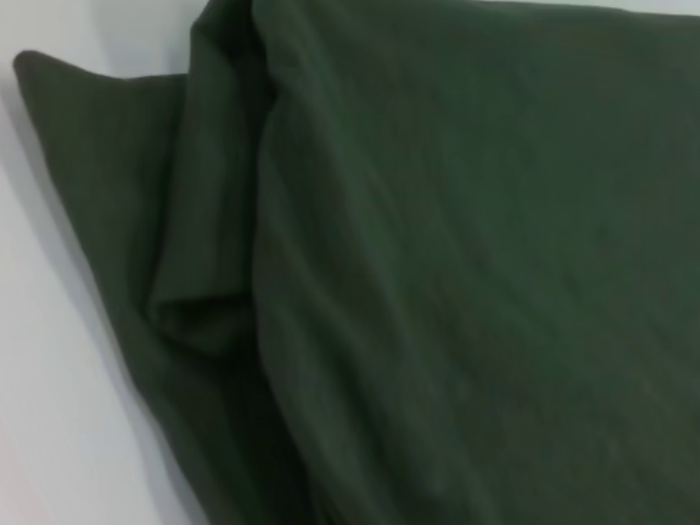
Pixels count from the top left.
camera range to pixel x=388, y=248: 26.6 cm
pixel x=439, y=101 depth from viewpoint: 31.2 cm
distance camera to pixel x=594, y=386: 27.1 cm
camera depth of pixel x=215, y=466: 21.5 cm
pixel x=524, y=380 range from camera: 26.1 cm
